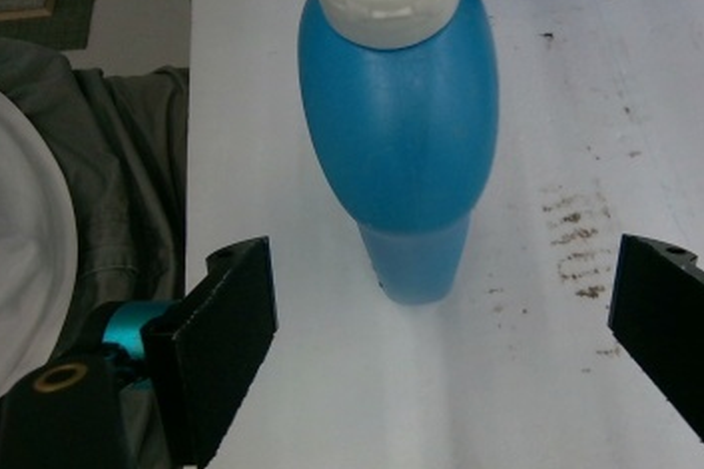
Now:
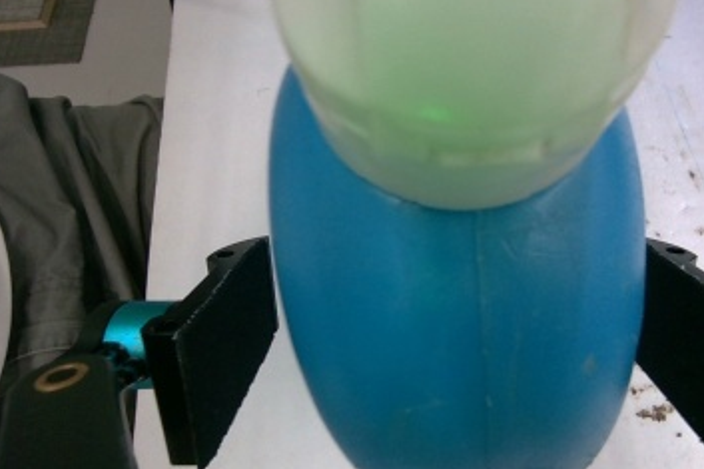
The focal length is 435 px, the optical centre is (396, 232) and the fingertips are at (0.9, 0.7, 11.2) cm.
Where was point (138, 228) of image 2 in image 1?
[169, 174]
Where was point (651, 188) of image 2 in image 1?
[593, 122]
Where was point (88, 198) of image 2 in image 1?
[129, 150]
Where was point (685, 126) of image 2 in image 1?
[623, 71]
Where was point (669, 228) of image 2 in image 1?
[608, 153]
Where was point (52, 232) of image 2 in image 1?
[102, 177]
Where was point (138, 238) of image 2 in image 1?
[169, 181]
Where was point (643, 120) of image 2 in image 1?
[589, 67]
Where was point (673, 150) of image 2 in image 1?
[612, 91]
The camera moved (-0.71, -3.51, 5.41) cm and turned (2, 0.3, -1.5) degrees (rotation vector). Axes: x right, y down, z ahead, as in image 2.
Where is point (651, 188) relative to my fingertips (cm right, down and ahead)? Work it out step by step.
Same point in image 1: (593, 122)
Lens distortion: small
Without the rotation = (593, 122) rotated by (-2, -0.3, 1.5) degrees = (591, 143)
Parallax in x = 591 - 651 = -60 px
Pixels from centre = 591 - 396 = 195 px
Depth = (focal length * move right - pixels from centre * move ahead) / parallax = (435 * (-0.71) - 195 * 5.41) / (-60) = (-308.85 - 1054.95) / (-60) = -1363.8 / (-60) = 22.7 cm
Right of the camera = (x - centre x) * depth / focal length = (651 - 396) * 22.7 / 435 = 13.3 cm
Down from the camera = (y - centre y) * depth / focal length = (188 - 232) * 22.7 / 435 = -2.3 cm
From the fingertips = (right, down, depth) - fingertips = (13.3, -2.3, 22.7) - (0.9, 0.7, 11.2) = (12.4, -3.0, 11.5) cm
Between the fingers? no
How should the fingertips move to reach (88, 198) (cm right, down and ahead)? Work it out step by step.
Same point in image 1: (129, 150)
Lens distortion: small
Without the rotation = (129, 150) rotated by (-2, -0.3, 1.5) degrees = (130, 158)
Parallax in x = 130 - 88 = 42 px
Pixels from centre = 130 - 396 = -266 px
Depth = (focal length * move right - pixels from centre * move ahead) / parallax = (435 * (-0.71) - (-266) * 5.41) / 42 = (-308.85 - (-1439.06)) / 42 = 1130.21 / 42 = 26.9 cm
Right of the camera ≈ -19.2 cm
Down from the camera ≈ -2.1 cm
From the fingertips = (right, down, depth) - fingertips = (-19.2, -2.1, 26.9) - (0.9, 0.7, 11.2) = (-20.1, -2.8, 15.7) cm
Between the fingers? no
